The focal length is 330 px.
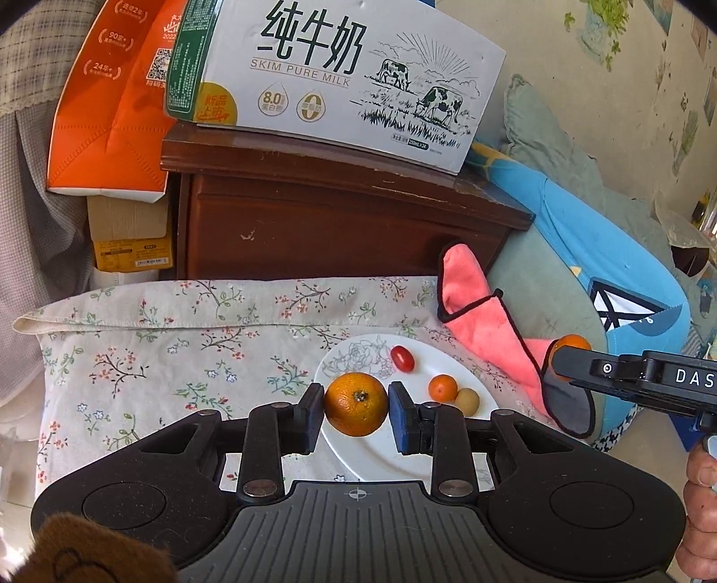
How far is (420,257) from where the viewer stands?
1.431ft

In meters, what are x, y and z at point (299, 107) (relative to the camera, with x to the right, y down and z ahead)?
(-0.061, -0.208, 0.295)

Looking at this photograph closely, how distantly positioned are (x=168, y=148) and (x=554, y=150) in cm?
81.4

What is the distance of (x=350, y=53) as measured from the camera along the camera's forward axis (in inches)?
10.72

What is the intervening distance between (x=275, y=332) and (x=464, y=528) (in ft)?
1.029

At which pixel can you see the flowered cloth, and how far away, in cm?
(179, 350), 28.1 cm

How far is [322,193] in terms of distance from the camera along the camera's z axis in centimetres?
32.2

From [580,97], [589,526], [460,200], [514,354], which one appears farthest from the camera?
[580,97]

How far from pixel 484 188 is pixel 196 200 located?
1.254ft

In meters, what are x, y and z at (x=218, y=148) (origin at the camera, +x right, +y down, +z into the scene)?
(-0.118, -0.136, 0.241)

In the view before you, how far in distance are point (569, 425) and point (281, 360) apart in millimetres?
362

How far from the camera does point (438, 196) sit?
0.358 m

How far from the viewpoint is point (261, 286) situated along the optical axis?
13.15 inches

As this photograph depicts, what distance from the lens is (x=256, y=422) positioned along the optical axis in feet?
0.294

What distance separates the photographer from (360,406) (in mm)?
136

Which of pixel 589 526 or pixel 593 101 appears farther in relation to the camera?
pixel 593 101

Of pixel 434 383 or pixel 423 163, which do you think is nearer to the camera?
pixel 434 383

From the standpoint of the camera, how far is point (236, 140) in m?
0.259
